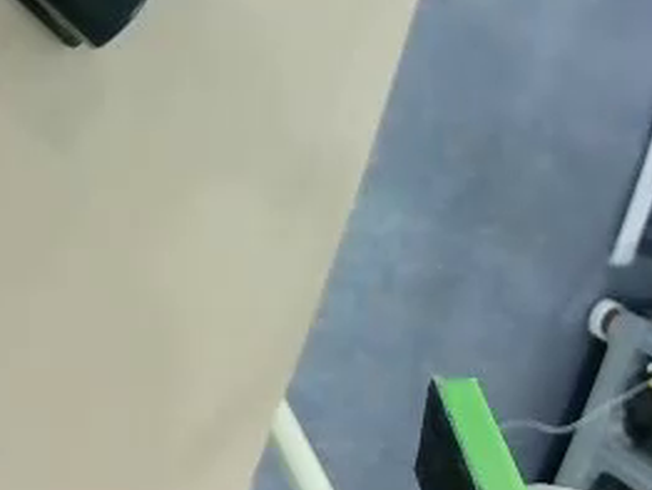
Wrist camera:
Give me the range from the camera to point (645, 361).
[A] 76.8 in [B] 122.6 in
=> A
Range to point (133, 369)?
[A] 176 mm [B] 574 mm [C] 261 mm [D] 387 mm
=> D
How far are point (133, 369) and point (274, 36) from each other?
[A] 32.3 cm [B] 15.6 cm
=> B
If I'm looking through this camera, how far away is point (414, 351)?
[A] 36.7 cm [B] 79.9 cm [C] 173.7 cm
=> C
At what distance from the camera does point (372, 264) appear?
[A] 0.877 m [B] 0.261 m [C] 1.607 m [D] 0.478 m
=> C
